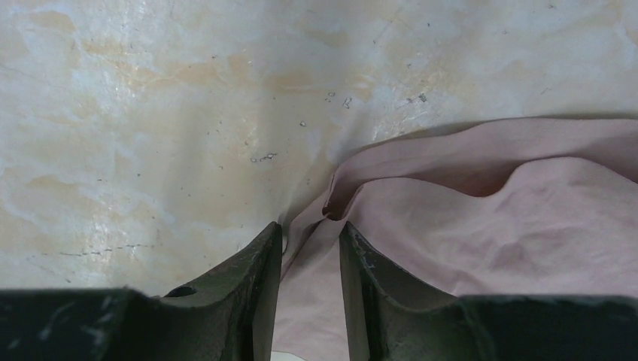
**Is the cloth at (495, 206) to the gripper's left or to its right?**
Right.

